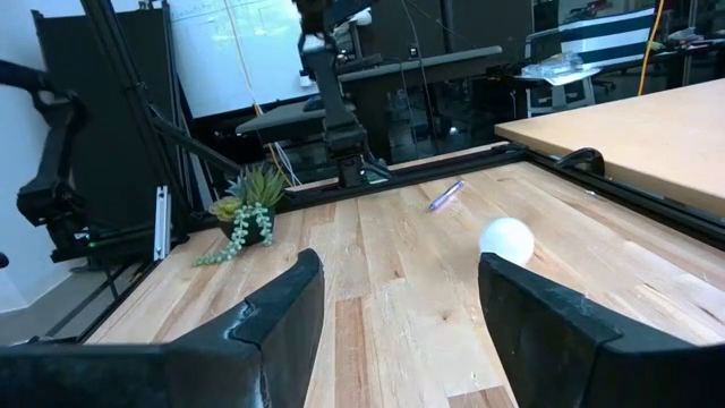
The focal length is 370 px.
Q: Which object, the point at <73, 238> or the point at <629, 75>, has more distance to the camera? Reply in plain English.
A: The point at <629, 75>, it's more distant.
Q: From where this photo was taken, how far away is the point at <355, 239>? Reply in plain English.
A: The point at <355, 239> sits about 58.1 centimetres away.
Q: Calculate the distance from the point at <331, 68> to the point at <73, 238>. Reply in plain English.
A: About 61.6 centimetres apart.
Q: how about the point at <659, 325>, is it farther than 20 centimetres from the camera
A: yes
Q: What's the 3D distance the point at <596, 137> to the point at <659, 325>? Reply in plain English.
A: 59.1 centimetres
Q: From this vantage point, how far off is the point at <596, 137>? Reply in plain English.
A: Roughly 78.2 centimetres from the viewpoint.
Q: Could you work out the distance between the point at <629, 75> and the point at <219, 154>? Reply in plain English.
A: I get 220.3 centimetres.
